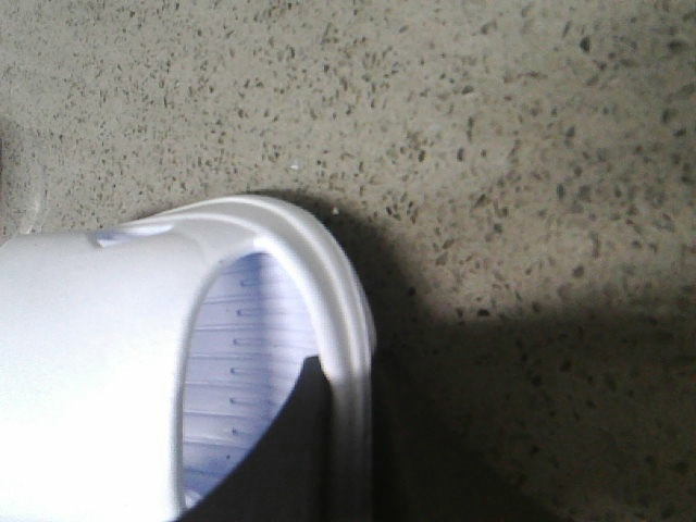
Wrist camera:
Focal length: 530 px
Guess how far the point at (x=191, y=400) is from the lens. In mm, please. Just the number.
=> 158
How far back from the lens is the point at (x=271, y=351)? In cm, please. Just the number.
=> 14.9
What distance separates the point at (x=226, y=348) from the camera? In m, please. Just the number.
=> 0.154
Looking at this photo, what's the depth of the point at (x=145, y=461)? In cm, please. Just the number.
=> 11.6
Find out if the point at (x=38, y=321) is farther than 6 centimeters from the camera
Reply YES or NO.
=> YES
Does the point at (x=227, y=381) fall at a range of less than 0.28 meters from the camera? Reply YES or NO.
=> YES
